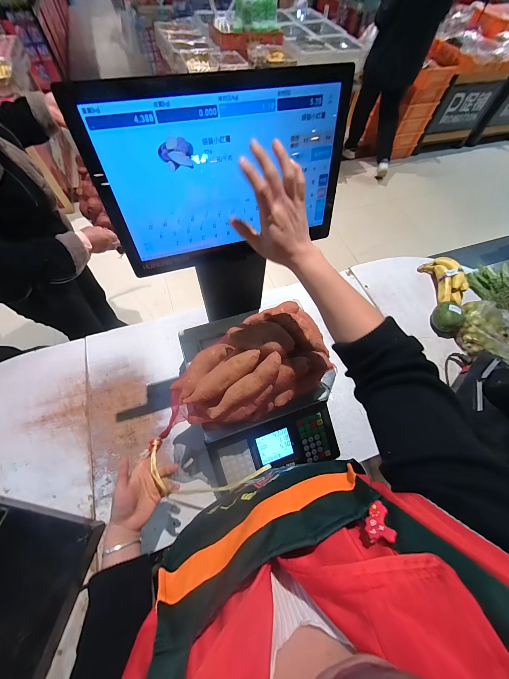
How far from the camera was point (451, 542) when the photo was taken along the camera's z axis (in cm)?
18.1

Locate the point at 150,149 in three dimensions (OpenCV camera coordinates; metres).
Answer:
(-0.138, -0.251, 0.322)

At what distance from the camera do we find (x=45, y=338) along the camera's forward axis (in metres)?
1.56

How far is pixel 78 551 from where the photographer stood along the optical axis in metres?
0.51

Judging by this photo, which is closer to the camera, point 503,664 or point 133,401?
point 503,664

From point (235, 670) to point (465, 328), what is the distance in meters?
1.00

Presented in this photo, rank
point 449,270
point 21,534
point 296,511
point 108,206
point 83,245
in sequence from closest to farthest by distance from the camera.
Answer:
1. point 296,511
2. point 108,206
3. point 21,534
4. point 83,245
5. point 449,270

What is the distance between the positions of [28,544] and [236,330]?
0.63 meters

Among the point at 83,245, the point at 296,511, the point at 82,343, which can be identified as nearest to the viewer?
the point at 296,511

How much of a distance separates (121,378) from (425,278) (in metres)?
1.17

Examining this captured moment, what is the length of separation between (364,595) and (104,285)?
203.7 centimetres

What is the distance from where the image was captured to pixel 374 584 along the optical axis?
178 mm

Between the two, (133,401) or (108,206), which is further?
(133,401)

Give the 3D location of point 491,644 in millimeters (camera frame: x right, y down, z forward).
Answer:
(133, 171, 136)

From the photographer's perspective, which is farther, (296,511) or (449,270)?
(449,270)

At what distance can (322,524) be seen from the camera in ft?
0.81

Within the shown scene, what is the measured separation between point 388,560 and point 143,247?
48.0 cm

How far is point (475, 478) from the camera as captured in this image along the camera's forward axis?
8.18 inches

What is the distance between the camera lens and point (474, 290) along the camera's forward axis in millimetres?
957

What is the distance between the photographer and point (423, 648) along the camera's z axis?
0.474 feet

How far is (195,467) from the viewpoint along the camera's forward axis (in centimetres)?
64.9

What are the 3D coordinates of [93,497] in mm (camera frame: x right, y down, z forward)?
(-402, 395, 608)

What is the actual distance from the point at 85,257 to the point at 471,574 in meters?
0.93
